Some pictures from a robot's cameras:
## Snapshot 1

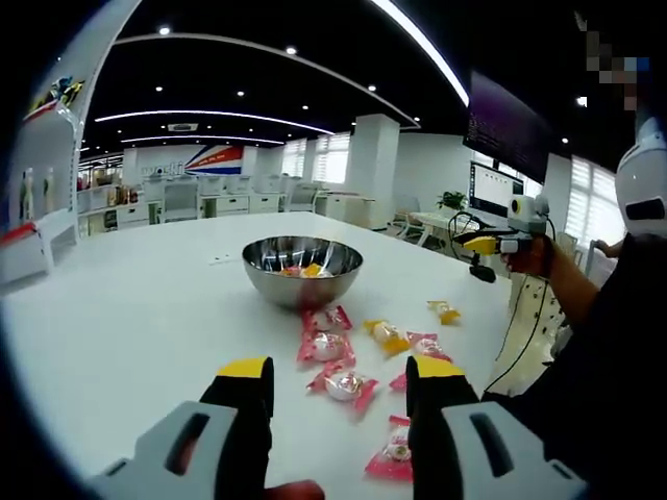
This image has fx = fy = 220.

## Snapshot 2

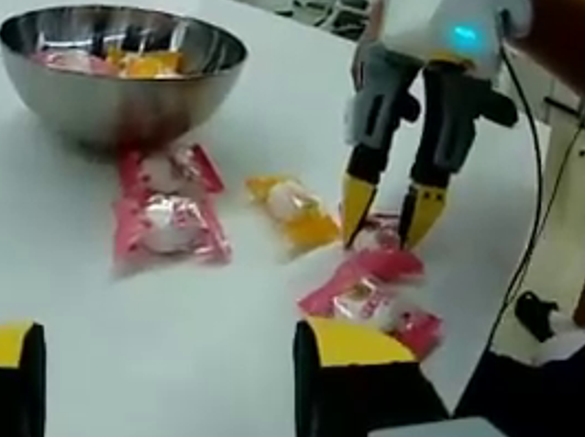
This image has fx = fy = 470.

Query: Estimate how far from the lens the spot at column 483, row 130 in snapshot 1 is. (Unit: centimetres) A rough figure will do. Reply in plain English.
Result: Close to 63 centimetres.
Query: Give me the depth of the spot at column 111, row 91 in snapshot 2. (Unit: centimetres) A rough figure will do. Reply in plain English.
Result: 26 centimetres or so.
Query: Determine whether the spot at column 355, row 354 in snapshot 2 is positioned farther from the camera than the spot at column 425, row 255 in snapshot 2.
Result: No.
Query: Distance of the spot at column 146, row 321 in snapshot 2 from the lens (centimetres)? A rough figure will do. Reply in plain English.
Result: About 23 centimetres.
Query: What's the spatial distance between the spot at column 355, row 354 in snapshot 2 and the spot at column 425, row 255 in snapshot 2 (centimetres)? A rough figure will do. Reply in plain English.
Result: The distance is about 26 centimetres.
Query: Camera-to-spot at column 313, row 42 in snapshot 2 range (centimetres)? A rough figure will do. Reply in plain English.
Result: The camera is 79 centimetres from the spot at column 313, row 42 in snapshot 2.
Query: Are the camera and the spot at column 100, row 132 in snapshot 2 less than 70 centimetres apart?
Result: Yes.
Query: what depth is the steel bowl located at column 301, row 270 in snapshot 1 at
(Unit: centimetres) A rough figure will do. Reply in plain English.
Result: 40 centimetres from the camera.
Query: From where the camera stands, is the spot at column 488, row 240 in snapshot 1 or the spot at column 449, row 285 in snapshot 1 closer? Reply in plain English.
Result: Closer: the spot at column 488, row 240 in snapshot 1
